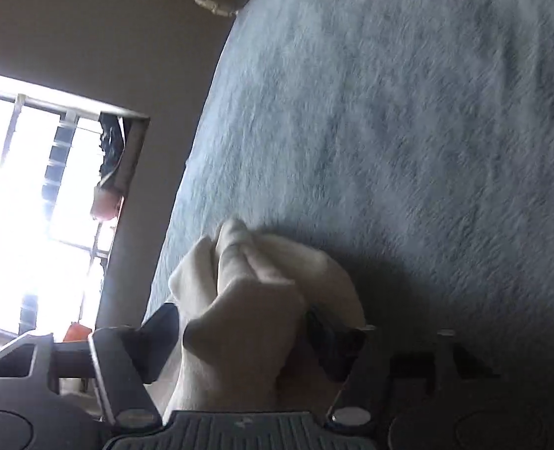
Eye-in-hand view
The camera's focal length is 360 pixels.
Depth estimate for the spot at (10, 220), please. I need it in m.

1.90m

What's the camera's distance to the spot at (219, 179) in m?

0.53m

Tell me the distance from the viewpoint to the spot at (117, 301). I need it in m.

1.56m

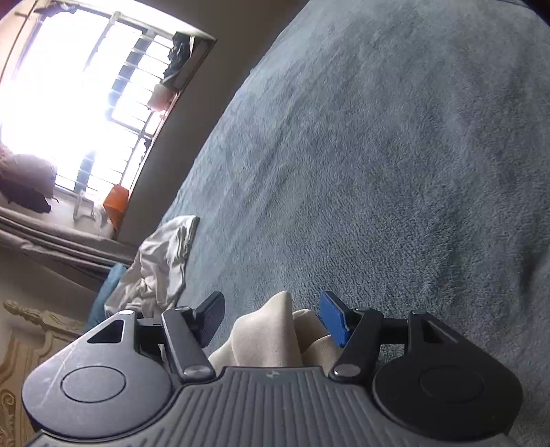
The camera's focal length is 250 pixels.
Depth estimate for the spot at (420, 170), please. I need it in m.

0.16m

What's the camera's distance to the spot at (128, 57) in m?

1.38m

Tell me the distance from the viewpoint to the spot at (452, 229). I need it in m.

0.13m

